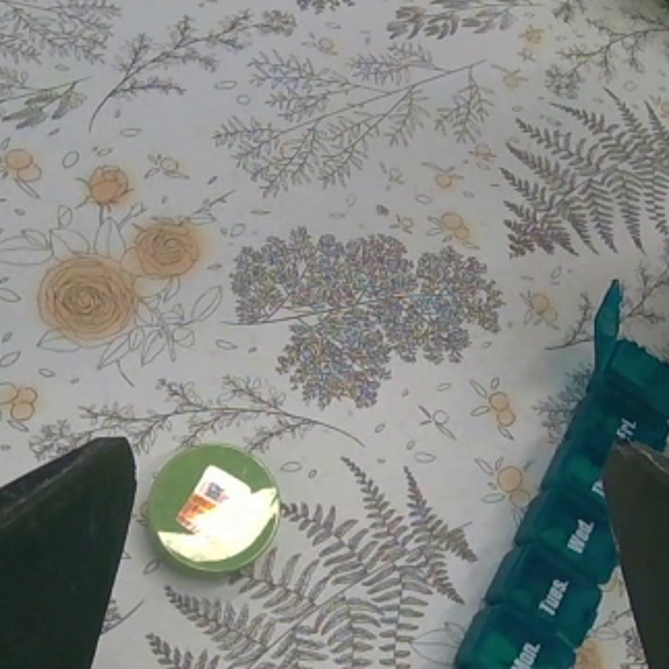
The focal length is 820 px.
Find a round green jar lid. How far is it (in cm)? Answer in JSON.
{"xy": [216, 504], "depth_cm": 30.3}
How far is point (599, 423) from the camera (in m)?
0.36
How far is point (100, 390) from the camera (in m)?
0.32
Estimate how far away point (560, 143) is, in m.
0.45
